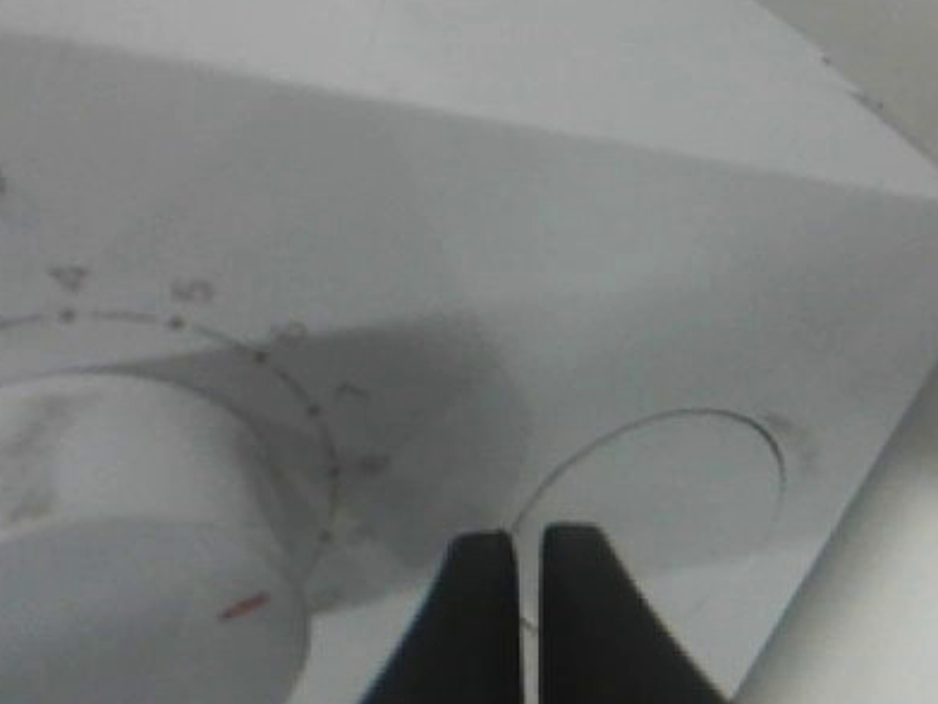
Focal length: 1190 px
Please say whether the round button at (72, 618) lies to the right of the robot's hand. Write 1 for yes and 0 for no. 0
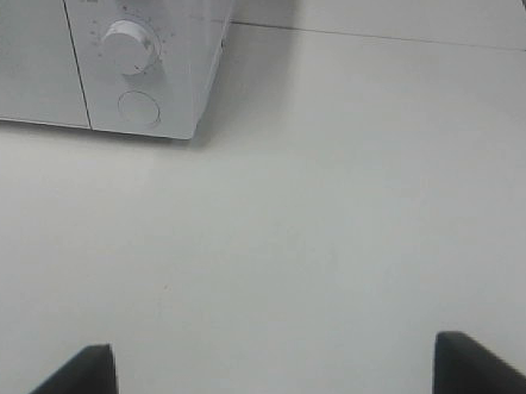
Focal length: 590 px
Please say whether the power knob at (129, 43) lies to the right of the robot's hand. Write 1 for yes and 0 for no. 0
